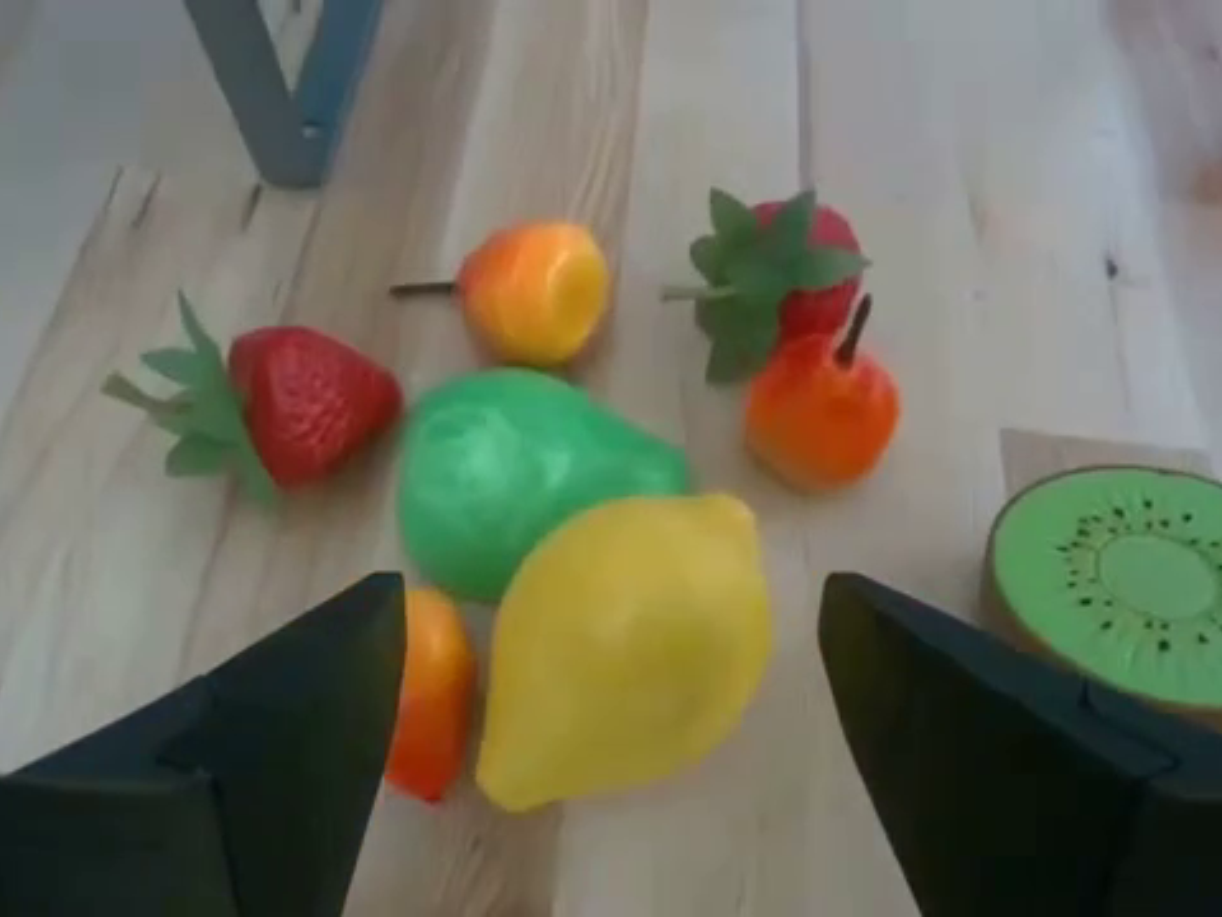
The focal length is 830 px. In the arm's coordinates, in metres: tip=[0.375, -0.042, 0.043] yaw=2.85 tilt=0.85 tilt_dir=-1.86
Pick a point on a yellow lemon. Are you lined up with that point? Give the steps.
Yellow lemon: at (622, 645)
Where the gripper would land if it went straight down: (621, 644)
Error right in the picture ≈ 0.000 m
Error up in the picture ≈ 0.000 m
Picture right, in the arm's axes = (cos(yaw), sin(yaw)) = (cos(2.85), sin(2.85)) = (-0.958, 0.287)
Picture up, in the arm's axes = (-sin(yaw), cos(yaw)) = (-0.287, -0.958)
Move = error right × picture right + error up × picture up = 0.000 × (-0.958, 0.287) + 0.000 × (-0.287, -0.958) = (0.000, 0.000) m
Target = tip + move = (0.375, -0.042) + (0.000, 0.000) = (0.375, -0.042) m
Distance to move = √(0.000² + 0.000²) = 0.000 m
Lined up (within 0.02 m)? 0.000 < 0.02, so yes
